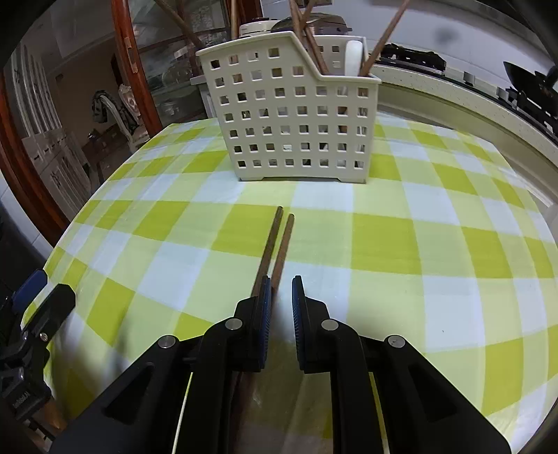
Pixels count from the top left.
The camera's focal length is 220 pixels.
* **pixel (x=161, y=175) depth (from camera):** 0.29 metres
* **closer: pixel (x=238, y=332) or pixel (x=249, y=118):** Pixel (x=238, y=332)
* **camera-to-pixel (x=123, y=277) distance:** 0.17 metres
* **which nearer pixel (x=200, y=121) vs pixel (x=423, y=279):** Pixel (x=423, y=279)
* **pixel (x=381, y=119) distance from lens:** 0.33 metres
